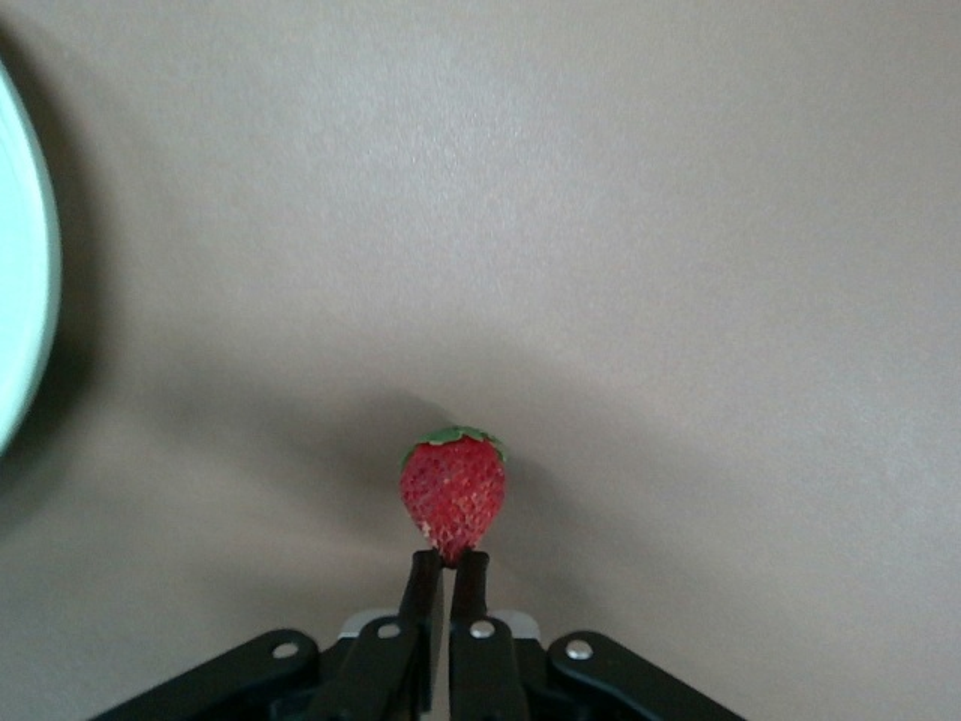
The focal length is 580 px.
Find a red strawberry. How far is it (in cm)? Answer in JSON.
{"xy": [452, 473], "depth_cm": 15.0}
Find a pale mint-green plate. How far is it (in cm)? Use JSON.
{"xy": [27, 214], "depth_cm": 15.8}
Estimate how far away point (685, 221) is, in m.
0.18
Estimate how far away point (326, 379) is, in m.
0.18
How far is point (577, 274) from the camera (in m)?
0.18
